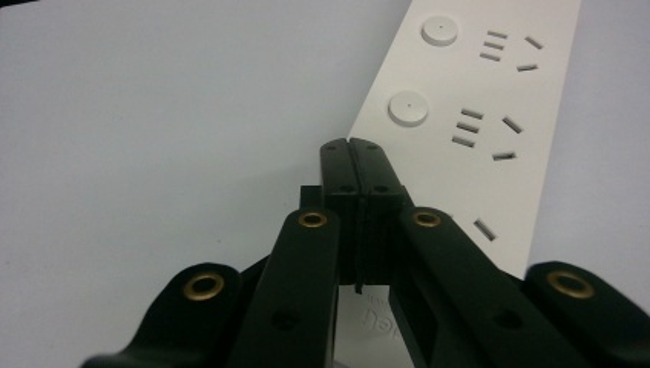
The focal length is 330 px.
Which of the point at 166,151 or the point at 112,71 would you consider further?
the point at 112,71

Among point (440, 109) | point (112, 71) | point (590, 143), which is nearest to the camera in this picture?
point (440, 109)

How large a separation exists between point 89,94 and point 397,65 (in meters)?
0.162

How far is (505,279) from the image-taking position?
0.192 feet

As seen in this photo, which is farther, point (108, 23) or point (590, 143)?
point (108, 23)

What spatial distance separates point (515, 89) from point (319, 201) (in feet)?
0.299

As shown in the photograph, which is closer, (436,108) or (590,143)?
(436,108)

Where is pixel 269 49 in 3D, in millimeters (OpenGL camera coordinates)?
(-30, 74, -184)

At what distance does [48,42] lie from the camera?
198 mm

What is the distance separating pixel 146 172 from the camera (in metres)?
0.156

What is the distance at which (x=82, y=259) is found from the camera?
0.140 m

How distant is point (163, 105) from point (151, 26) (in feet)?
0.203

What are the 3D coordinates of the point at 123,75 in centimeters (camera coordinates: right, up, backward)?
(-11.0, 5.9, -18.2)

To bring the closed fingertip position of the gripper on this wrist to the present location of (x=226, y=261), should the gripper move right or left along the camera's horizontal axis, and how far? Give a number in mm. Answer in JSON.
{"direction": "left", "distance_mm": 51}

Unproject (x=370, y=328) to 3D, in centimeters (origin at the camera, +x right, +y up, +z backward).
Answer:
(1.2, -3.8, -8.5)

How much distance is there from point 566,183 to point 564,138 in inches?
0.90

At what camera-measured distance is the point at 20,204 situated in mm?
152

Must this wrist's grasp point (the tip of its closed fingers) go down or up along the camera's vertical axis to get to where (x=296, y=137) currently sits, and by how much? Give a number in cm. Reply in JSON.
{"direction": "up", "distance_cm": 2.9}

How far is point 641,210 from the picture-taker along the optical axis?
134mm

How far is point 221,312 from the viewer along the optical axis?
55 millimetres

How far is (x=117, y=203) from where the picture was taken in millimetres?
150

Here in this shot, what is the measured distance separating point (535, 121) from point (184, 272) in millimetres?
123

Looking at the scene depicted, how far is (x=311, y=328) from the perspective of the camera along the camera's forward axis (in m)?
0.049

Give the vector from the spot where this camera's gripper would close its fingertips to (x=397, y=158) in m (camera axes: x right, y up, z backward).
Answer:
(0.015, 0.015, -0.004)

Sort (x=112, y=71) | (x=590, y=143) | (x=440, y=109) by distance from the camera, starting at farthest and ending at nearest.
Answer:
(x=112, y=71) → (x=590, y=143) → (x=440, y=109)

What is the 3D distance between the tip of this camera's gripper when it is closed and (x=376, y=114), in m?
0.036

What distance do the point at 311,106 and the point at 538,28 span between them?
0.103 meters
